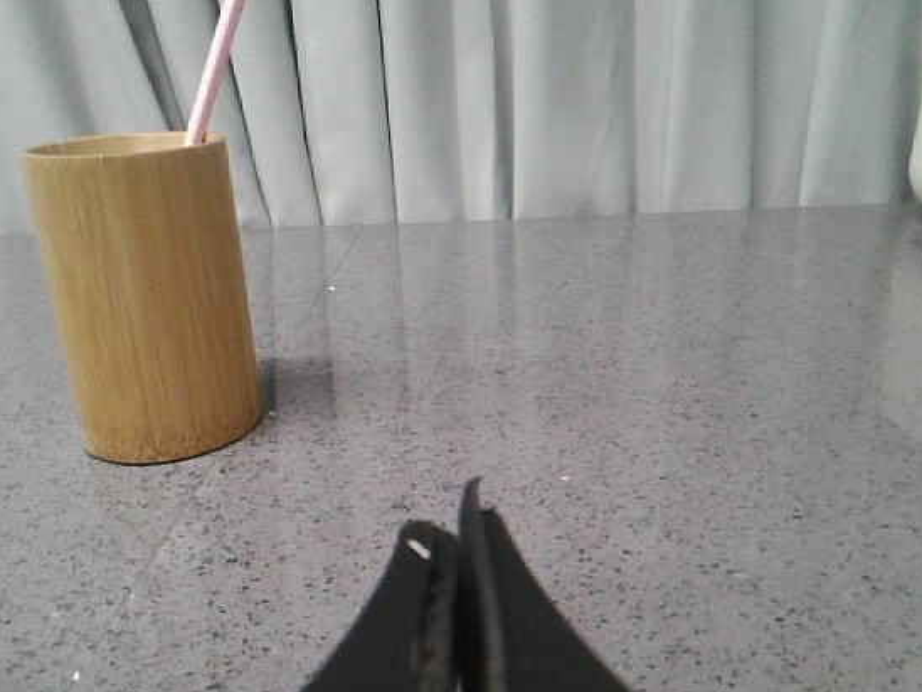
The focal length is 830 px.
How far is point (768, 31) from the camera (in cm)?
70.3
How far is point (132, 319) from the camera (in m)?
0.333
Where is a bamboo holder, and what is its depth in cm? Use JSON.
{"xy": [150, 298], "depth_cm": 33.2}
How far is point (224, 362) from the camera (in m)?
0.360
